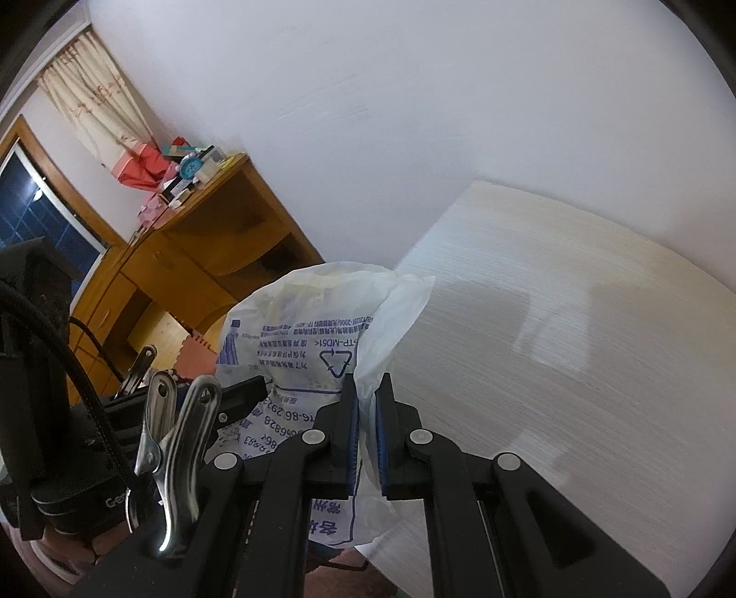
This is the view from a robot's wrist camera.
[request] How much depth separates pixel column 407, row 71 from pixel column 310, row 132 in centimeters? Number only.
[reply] 23.2
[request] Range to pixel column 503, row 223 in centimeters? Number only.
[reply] 25.9
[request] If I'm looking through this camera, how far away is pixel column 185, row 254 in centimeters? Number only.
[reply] 110.8
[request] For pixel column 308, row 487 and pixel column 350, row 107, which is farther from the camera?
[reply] pixel column 350, row 107
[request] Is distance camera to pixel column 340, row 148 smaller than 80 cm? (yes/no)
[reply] yes
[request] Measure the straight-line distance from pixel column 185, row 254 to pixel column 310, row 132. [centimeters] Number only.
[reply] 98.2
